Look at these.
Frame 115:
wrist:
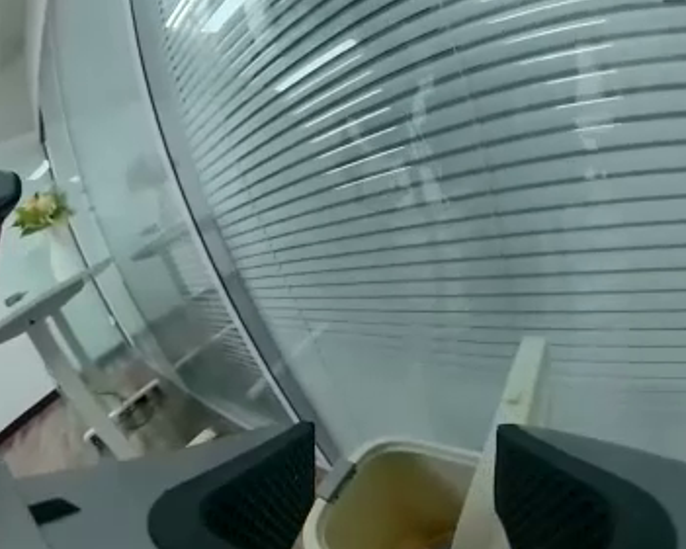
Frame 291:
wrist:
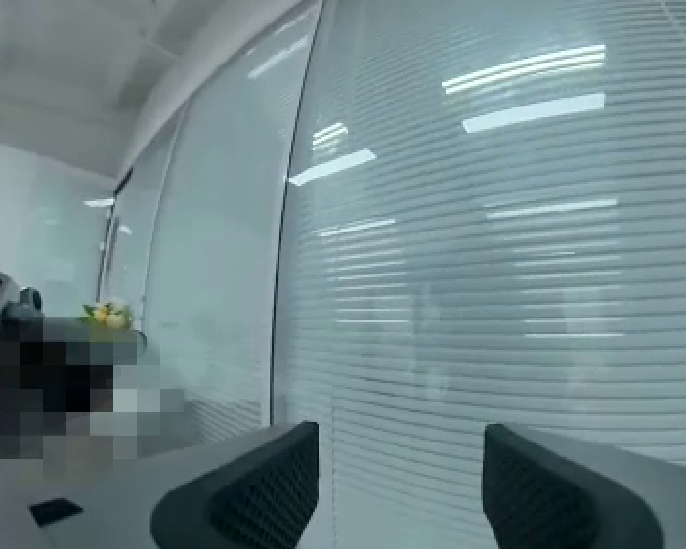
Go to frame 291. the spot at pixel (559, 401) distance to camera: 29.9 cm
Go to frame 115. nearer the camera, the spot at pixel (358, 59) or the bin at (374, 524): the spot at pixel (358, 59)
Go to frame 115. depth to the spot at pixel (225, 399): 103.0 cm
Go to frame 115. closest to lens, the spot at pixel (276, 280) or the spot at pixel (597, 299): the spot at pixel (597, 299)
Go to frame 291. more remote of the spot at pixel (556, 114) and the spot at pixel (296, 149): the spot at pixel (296, 149)
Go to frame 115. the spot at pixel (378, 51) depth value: 24.4 cm
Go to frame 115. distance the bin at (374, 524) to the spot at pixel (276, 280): 43.6 cm
